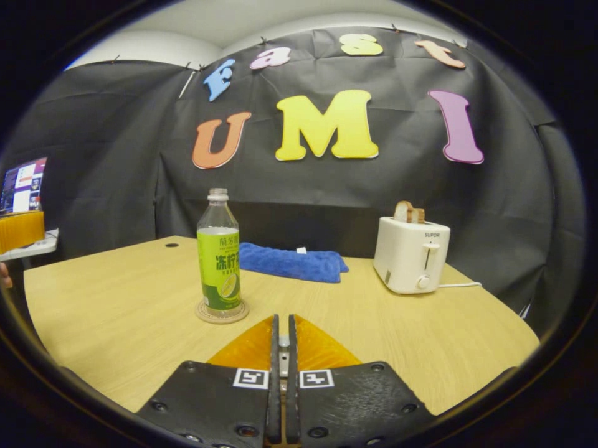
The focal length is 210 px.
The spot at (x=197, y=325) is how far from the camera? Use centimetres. Maybe 23.5cm.
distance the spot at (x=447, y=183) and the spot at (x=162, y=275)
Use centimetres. Straight line: 88.2cm.
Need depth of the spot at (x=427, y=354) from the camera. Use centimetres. Around 17.1cm.
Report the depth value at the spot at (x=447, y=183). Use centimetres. It's 53.1cm away.
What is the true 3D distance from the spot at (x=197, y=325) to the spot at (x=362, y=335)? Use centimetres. Roughly 24.2cm.
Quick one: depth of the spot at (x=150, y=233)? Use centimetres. 91.3cm from the camera.
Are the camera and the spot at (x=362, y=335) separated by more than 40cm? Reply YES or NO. NO
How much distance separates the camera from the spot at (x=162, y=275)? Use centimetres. I'd say 40.8cm.
